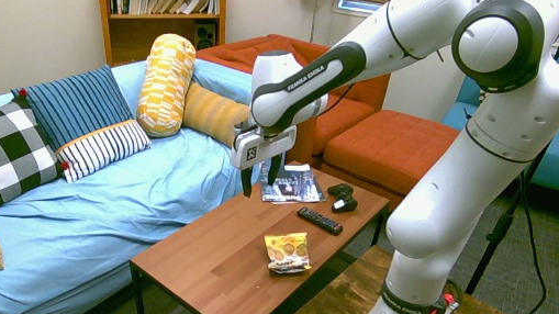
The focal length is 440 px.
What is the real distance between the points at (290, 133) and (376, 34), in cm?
39.7
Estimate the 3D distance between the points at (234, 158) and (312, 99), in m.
0.27
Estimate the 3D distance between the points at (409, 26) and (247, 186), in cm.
52.1
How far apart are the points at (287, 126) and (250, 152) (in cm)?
17.0
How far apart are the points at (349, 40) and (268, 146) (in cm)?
36.0
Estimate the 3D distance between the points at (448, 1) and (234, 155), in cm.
51.1
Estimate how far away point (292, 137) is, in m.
1.10
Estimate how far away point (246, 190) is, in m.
1.10
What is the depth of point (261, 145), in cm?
103.4
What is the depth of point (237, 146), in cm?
99.4
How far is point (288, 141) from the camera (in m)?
1.10
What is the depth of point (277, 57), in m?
0.91
